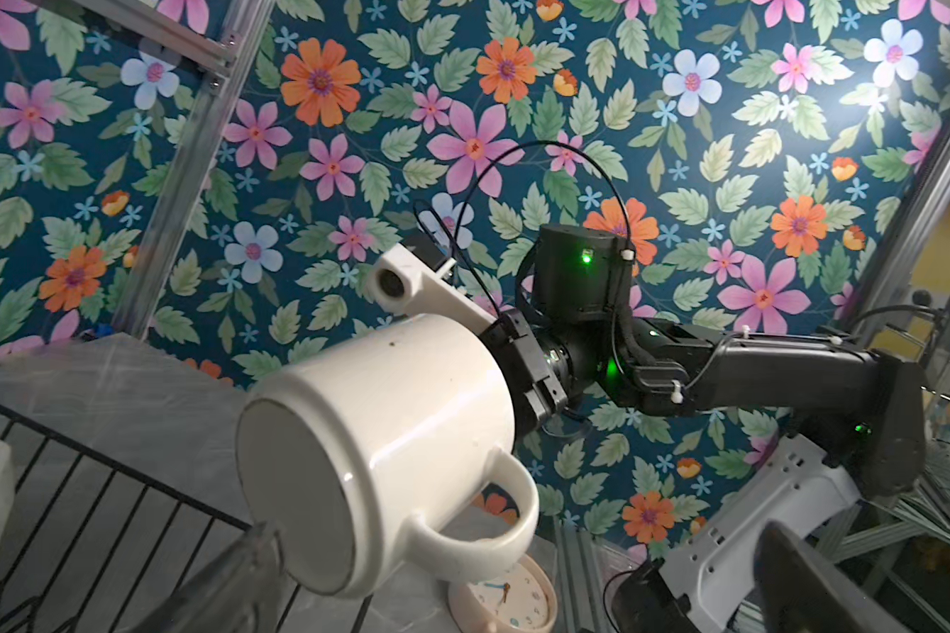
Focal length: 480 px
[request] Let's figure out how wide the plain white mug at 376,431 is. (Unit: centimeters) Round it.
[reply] Around 11 centimeters
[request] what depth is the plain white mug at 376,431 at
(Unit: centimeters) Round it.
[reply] Around 16 centimeters
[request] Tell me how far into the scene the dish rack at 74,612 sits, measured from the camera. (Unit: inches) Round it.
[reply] Around 14 inches
